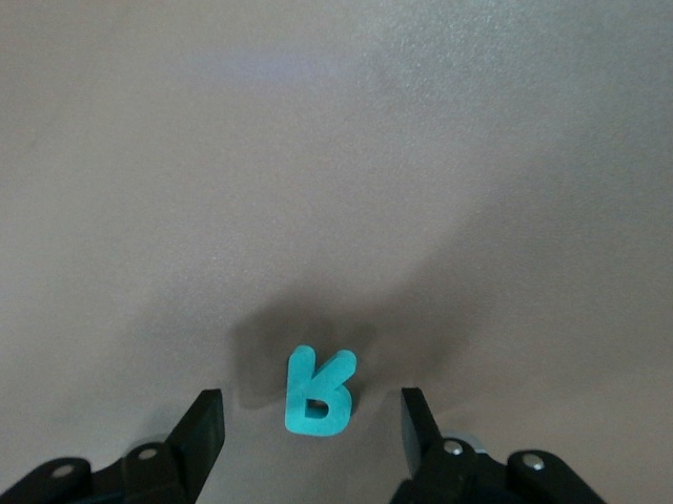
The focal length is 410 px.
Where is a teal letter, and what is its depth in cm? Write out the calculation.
Location: (309, 385)
Edge pixels: (287, 388), (350, 395)
Span in pixels = √((350 - 287)² + (395 - 388)²) = 63 px
Real span ≈ 2.5 cm
Distance from the camera = focal length × real span / span in pixels = 410 × 2.5 / 63 = 16.3 cm
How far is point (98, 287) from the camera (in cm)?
16.6
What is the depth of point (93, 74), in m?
0.153
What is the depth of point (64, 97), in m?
0.155
